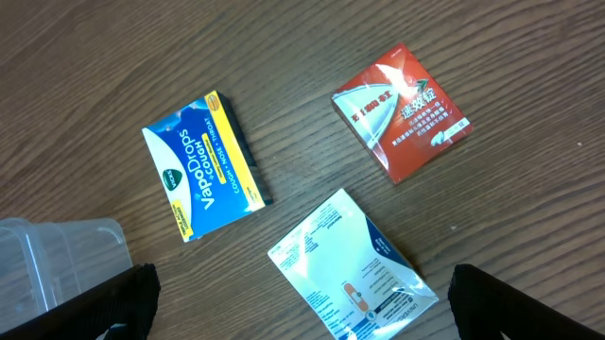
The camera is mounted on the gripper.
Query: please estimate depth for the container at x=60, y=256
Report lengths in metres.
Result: Around 0.224m.
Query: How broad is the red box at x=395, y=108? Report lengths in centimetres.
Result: Around 7.1cm.
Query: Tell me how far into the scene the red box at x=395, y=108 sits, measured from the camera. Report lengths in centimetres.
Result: Around 23.7cm.
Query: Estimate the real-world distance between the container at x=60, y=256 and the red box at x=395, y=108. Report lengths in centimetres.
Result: Around 27.5cm.
